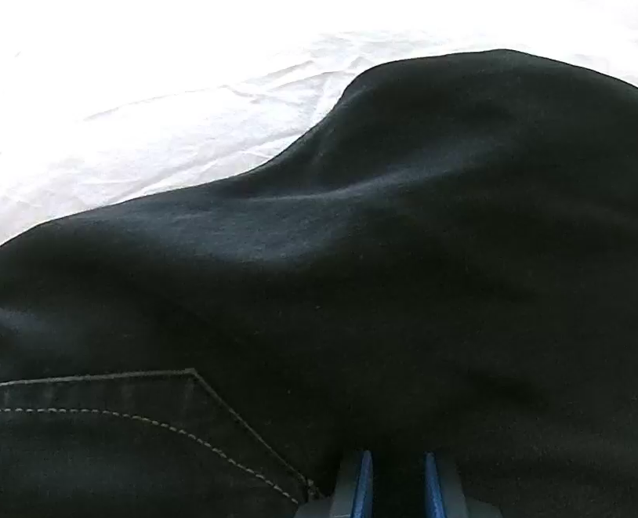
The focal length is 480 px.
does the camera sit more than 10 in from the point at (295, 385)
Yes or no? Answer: No
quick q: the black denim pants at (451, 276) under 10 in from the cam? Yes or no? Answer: Yes
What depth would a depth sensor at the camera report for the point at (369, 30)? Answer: 10.2 in
